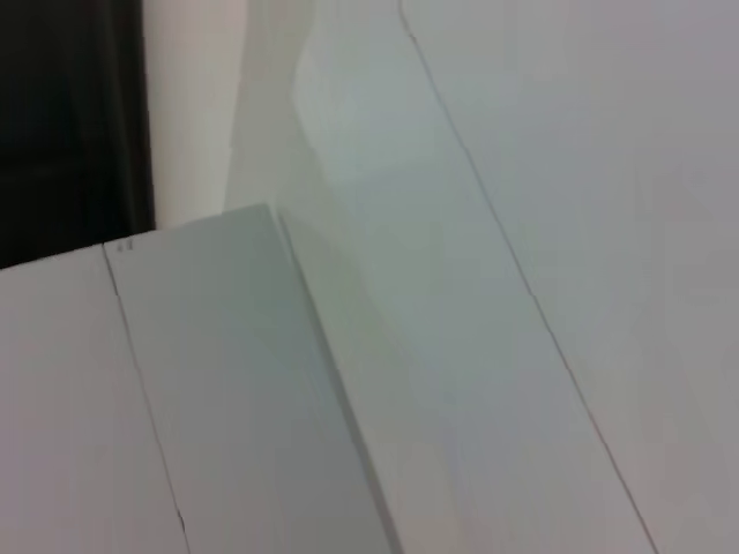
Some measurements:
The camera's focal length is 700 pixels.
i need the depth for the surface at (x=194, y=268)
157.0 cm.

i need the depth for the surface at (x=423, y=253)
89.0 cm.

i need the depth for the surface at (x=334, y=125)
104.5 cm.

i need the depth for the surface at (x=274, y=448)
145.9 cm.

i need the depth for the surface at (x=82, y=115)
379.7 cm.

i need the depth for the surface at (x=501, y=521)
88.7 cm.

